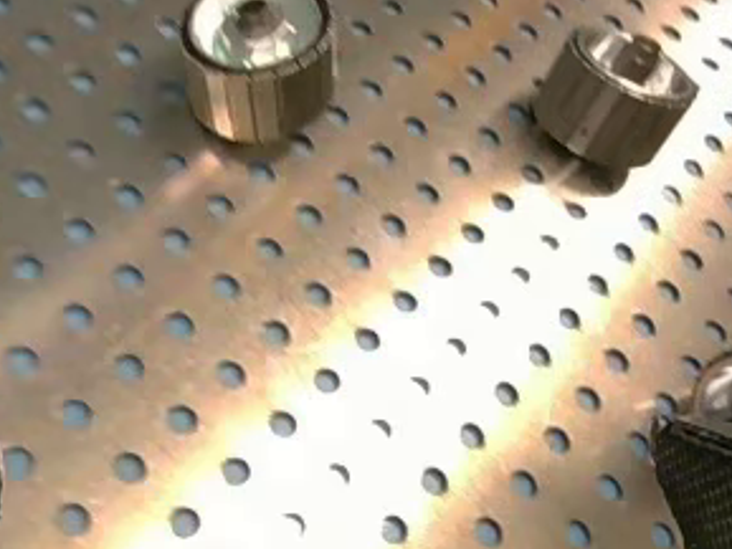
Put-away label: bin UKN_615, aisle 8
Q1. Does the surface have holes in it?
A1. Yes, many round holes.

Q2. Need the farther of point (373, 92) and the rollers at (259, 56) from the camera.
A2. Point (373, 92)

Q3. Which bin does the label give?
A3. UKN_615

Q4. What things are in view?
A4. Two metal cylinders, a perforated metal sheet, and part of a dark textured object

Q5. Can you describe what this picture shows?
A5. Two short, shiny metal cylinders rest on a metal sheet full of round holes, with bright light reflecting off it and part of a dark textured object at the right edge.

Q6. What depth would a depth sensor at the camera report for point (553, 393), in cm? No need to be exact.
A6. 29 cm

